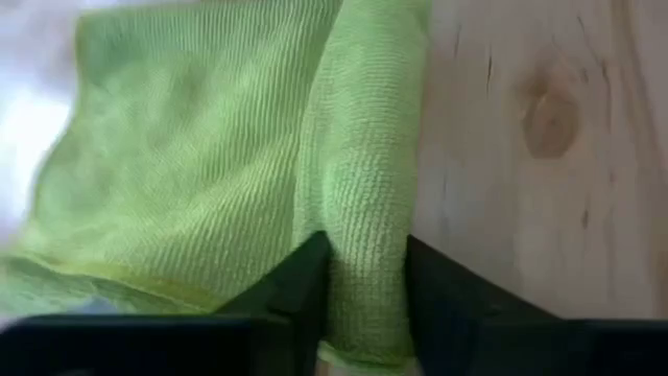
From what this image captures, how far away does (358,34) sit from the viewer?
118mm

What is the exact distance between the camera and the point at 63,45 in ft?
0.571

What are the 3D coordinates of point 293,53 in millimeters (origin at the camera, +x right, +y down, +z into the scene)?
(-17, -56, 136)

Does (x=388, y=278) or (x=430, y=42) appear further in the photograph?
(x=430, y=42)

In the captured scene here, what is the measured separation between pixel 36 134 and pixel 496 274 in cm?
20.2

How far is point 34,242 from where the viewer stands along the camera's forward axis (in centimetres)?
14.2

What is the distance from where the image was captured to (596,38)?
108 mm

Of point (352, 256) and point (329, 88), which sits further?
point (329, 88)

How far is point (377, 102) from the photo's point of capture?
0.346 feet

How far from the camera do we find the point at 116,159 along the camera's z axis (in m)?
0.150

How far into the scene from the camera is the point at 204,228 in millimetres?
117

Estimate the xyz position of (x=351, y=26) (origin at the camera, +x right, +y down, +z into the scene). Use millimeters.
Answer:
(5, -59, 121)

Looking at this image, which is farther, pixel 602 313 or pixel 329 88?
pixel 329 88

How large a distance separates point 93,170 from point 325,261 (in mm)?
125

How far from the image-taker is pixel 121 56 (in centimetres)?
16.3

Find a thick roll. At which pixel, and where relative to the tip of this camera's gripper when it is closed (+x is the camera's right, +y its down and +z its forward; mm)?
[359, 179], offset (-4, -23, -13)

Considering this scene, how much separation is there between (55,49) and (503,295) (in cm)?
23.0
